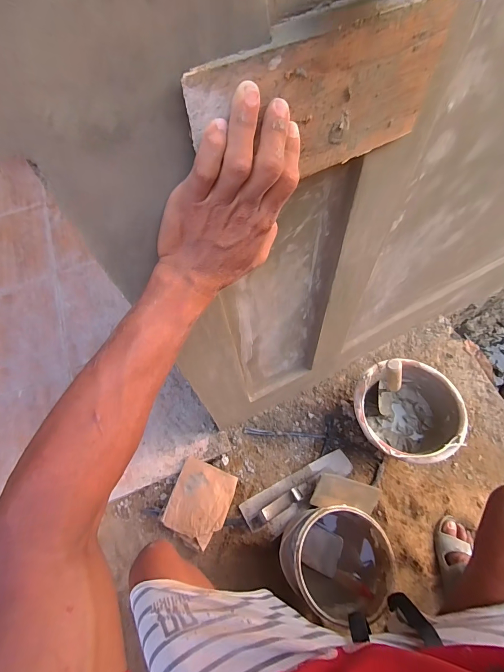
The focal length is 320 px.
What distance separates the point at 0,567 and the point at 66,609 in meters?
0.053

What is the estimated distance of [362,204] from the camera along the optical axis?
0.381 metres

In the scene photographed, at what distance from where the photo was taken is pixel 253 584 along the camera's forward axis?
0.696 meters

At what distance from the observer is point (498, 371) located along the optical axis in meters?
1.348

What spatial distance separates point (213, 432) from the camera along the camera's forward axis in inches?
33.42

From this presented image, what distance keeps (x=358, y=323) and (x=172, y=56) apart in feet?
2.108

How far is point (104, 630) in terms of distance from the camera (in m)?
0.207

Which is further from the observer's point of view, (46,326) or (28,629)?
(46,326)

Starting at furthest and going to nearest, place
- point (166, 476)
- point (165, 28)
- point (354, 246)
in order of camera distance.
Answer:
1. point (166, 476)
2. point (354, 246)
3. point (165, 28)

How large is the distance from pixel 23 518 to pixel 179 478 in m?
0.626

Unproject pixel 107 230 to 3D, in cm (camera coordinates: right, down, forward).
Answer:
(-11.2, -8.2, 25.2)

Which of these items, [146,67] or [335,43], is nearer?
[146,67]

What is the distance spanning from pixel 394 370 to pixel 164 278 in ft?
1.882

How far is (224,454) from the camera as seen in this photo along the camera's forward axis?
2.727ft

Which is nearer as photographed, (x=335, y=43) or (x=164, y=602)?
(x=335, y=43)

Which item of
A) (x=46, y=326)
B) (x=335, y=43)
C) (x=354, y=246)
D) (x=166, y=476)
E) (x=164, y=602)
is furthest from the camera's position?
(x=46, y=326)

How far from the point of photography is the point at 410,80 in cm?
26.6

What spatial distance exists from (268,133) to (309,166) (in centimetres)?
7.5

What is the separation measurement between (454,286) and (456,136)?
1.949 ft

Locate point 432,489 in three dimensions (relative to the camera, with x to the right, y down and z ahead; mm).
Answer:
(450, 384, 811)

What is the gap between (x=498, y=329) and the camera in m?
1.423

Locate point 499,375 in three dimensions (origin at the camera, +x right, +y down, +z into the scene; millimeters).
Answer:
(1015, 161, 1335)

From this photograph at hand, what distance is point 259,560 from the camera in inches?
28.21
